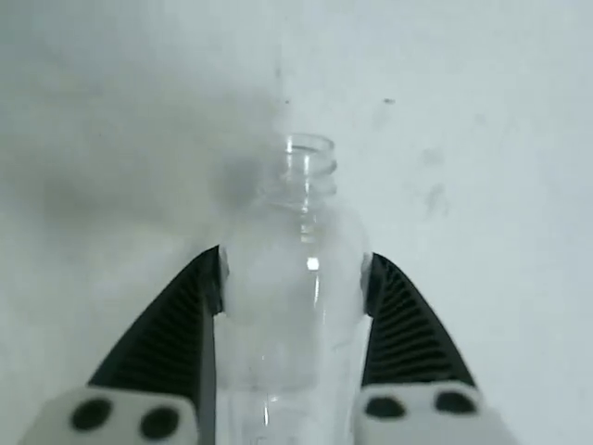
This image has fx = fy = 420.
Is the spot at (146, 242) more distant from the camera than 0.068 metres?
Yes.
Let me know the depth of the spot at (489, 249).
0.151 metres.
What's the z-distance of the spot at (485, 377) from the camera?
0.169 metres.
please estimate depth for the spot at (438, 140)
0.136 metres.
